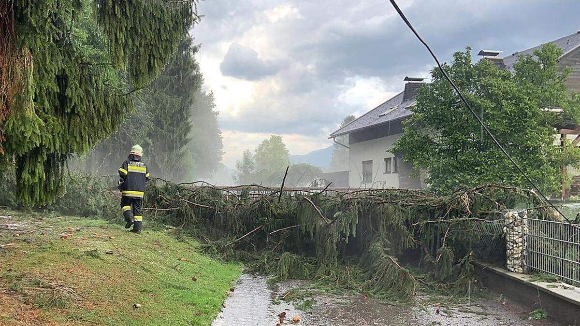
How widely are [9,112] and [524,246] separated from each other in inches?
278

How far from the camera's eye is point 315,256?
30.9 ft

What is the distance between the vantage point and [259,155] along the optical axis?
252 ft

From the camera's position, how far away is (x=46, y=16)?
4.55m

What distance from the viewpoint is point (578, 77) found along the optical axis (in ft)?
68.3

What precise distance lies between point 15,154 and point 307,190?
6538mm

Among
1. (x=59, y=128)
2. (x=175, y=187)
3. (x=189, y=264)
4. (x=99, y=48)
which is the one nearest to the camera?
(x=59, y=128)

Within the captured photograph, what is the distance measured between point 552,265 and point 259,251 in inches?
218

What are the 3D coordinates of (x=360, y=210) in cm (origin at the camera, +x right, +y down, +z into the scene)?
(135, 92, 895)

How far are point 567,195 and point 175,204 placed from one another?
13957mm

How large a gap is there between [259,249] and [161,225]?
91.2 inches

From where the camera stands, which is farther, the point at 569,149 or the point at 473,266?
the point at 569,149

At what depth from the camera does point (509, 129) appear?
499 inches

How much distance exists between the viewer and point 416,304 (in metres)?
6.89

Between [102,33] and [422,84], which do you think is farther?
[422,84]

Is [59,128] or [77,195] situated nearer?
[59,128]

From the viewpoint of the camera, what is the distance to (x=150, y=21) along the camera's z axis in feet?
18.2

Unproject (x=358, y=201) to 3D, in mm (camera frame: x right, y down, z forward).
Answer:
(1312, 742, 8938)

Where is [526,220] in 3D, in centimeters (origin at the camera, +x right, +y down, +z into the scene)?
(369, 90, 726)

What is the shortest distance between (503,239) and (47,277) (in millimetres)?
6580

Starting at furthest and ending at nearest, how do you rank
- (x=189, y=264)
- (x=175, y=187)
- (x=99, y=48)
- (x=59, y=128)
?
(x=99, y=48) > (x=175, y=187) > (x=189, y=264) > (x=59, y=128)

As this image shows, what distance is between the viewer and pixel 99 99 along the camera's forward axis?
544cm

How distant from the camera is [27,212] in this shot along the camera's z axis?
10516 mm
